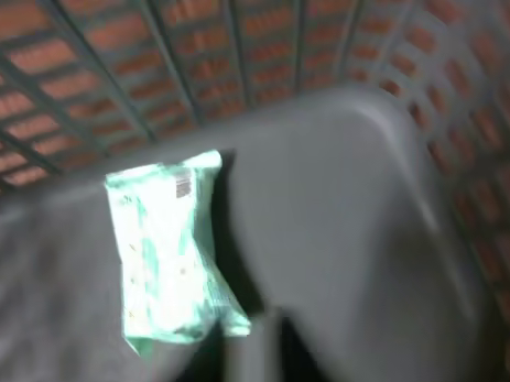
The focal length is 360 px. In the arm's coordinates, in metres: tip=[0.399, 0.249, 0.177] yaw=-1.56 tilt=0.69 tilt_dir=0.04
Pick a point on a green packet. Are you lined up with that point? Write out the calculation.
Green packet: pixel (169, 254)
Going straight down, the gripper lands at: (252, 300)
Gap right in the image ~ -0.053 m
Gap up in the image ~ 0.029 m
Image right, in the arm's axes = (cos(yaw), sin(yaw)) = (cos(-1.56), sin(-1.56)) = (0.011, -1.000)
Image up, in the arm's axes = (-sin(yaw), cos(yaw)) = (1.000, 0.011)
Move = gap right * image right + gap up * image up = -0.053 * (0.011, -1.000) + 0.029 * (1.000, 0.011) = (0.028, 0.053) m
New position = tip + move = (0.399, 0.249) + (0.028, 0.053) = (0.427, 0.302) m
Distance to move = sqrt(0.028**2 + 0.053**2) = 0.060 m
Lined up (within 0.02 m)? 0.060 >= 0.02, so no
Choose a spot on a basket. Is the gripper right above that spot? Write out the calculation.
Basket: pixel (391, 66)
Going straight down, the gripper lands at: (252, 300)
Gap right in the image ~ 0.088 m
Gap up in the image ~ 0.147 m
Image right, in the arm's axes = (cos(yaw), sin(yaw)) = (cos(-1.56), sin(-1.56)) = (0.011, -1.000)
Image up, in the arm's axes = (-sin(yaw), cos(yaw)) = (1.000, 0.011)
Move = gap right * image right + gap up * image up = 0.088 * (0.011, -1.000) + 0.147 * (1.000, 0.011) = (0.148, -0.086) m
New position = tip + move = (0.399, 0.249) + (0.148, -0.086) = (0.547, 0.163) m
Distance to move = sqrt(0.148**2 + (-0.086)**2) = 0.171 m
Lined up (within 0.02 m)? 0.171 >= 0.02, so no
